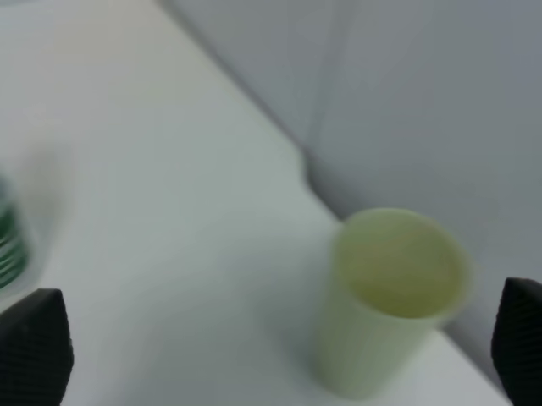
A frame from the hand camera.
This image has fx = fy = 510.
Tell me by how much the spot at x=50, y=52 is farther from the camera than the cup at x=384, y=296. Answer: 247 mm
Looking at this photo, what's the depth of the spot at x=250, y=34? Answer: 503 mm
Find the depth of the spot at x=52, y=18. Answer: 608 mm
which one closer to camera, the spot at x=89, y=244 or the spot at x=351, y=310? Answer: the spot at x=351, y=310
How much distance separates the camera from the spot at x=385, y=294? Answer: 312 mm
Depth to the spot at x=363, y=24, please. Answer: 382 mm
